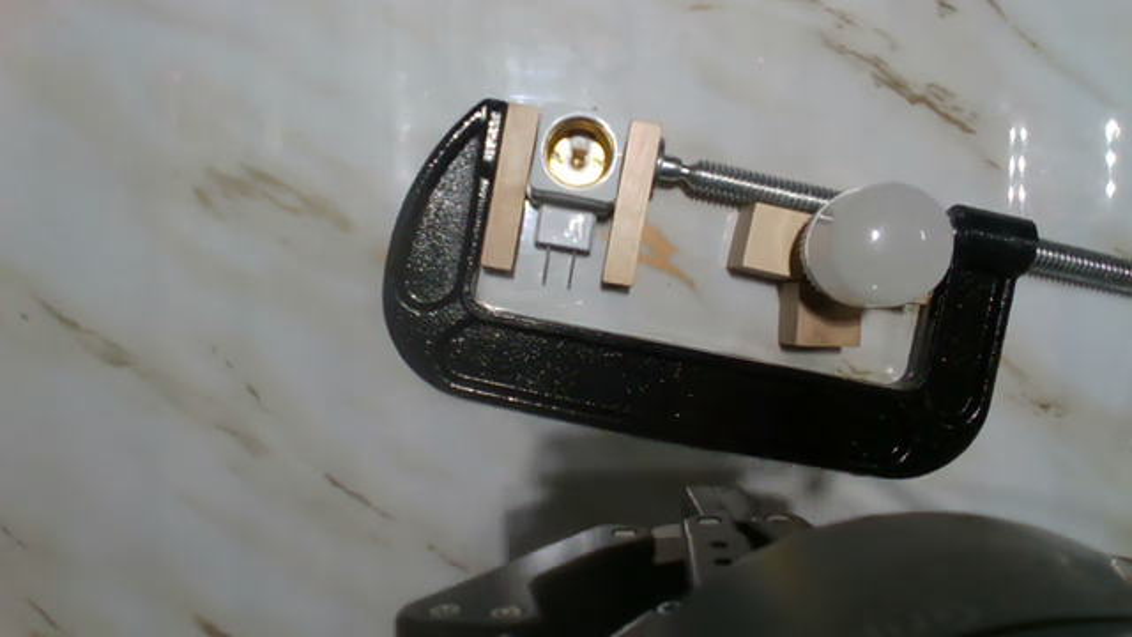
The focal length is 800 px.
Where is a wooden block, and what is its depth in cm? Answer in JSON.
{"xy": [520, 124], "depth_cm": 36.0}
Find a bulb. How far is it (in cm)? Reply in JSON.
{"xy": [878, 239], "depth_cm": 31.1}
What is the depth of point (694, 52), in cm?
38.9
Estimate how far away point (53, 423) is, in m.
0.379
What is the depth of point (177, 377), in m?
0.382
